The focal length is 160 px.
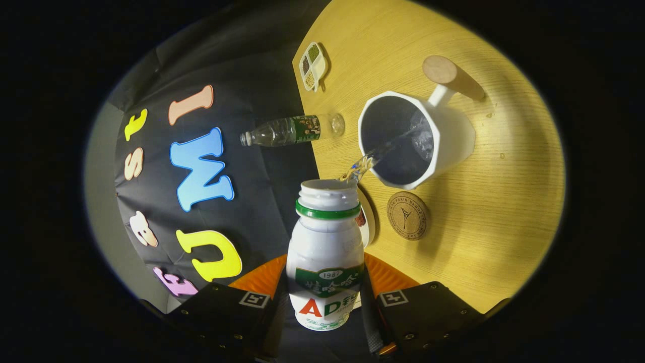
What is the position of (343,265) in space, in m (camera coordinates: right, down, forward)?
(0.010, 0.055, 0.092)

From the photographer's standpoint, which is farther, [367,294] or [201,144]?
[201,144]

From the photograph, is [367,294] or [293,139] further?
[293,139]

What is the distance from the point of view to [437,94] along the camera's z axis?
2.54 inches

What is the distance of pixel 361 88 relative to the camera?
247 millimetres

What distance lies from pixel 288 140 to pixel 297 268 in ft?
0.82

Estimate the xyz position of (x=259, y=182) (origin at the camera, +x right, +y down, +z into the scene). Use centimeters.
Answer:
(-27.1, -2.4, 62.4)

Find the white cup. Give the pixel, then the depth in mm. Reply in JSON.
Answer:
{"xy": [443, 135], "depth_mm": 68}

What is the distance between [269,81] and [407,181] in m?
0.86

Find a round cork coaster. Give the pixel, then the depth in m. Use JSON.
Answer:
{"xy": [408, 215], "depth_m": 0.226}

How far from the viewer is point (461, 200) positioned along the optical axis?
0.14m

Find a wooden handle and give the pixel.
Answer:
[451, 75]

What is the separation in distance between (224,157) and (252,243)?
0.43 metres

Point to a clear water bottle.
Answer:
(289, 131)

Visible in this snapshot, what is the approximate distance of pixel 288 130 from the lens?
0.897ft

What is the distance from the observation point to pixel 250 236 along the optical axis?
0.61 m

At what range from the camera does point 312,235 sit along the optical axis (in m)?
0.09

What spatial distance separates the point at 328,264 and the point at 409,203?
0.584ft

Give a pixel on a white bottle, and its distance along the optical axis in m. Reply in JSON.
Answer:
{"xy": [325, 252], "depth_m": 0.091}

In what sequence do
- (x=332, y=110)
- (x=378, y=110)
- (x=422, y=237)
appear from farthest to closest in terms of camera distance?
(x=332, y=110) → (x=422, y=237) → (x=378, y=110)

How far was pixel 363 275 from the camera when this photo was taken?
105mm

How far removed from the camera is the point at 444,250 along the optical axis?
0.572ft

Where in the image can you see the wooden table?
(504, 201)
